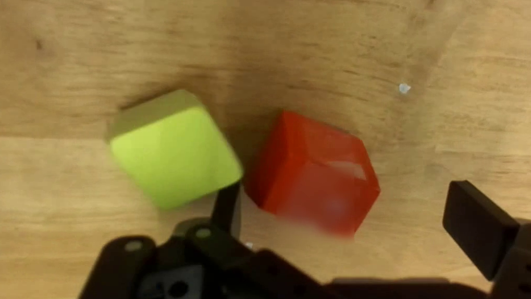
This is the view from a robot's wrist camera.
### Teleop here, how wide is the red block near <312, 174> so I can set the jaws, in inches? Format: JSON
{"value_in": 1.9}

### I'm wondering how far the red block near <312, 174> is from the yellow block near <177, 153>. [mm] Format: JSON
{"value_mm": 46}

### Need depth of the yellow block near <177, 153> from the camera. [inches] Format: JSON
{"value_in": 4.8}

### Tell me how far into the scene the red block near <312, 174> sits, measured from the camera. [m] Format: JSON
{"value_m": 0.133}

